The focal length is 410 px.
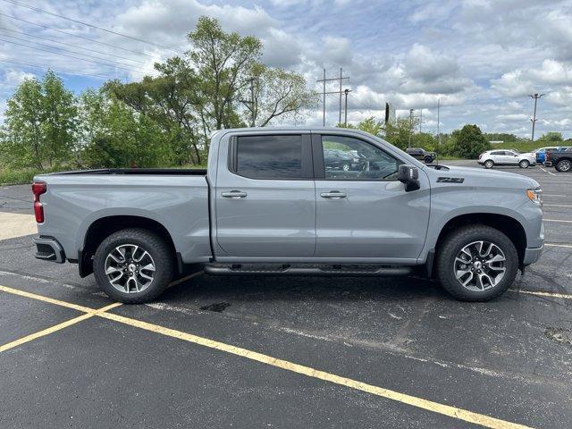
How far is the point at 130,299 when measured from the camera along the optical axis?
4.39 m

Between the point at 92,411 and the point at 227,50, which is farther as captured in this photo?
the point at 227,50

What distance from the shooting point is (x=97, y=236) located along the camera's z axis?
4520 millimetres

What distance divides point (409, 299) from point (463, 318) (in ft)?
2.10

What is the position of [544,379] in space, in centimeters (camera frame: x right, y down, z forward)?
(187, 119, 294)

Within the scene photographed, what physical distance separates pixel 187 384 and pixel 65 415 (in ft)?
2.52

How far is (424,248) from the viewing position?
4.21 m

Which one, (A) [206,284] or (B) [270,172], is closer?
(B) [270,172]

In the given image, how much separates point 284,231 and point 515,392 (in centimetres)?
236

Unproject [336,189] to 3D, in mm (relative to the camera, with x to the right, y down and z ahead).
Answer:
(510, -248, 4117)

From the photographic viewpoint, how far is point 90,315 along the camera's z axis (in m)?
4.17

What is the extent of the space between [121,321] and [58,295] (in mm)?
1287

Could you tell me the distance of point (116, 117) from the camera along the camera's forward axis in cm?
2233

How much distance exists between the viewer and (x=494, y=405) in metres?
2.65

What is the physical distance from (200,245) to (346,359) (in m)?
1.90

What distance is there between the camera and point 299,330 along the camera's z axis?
3.76 meters

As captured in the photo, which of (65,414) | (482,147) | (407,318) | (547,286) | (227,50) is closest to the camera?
(65,414)

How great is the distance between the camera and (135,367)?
314cm

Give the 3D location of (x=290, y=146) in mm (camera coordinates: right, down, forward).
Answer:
(42, -722, 4309)

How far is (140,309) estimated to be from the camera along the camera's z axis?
14.1ft

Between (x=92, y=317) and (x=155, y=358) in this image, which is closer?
(x=155, y=358)

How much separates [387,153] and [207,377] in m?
2.73

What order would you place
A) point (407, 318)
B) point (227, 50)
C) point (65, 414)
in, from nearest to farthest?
point (65, 414) → point (407, 318) → point (227, 50)
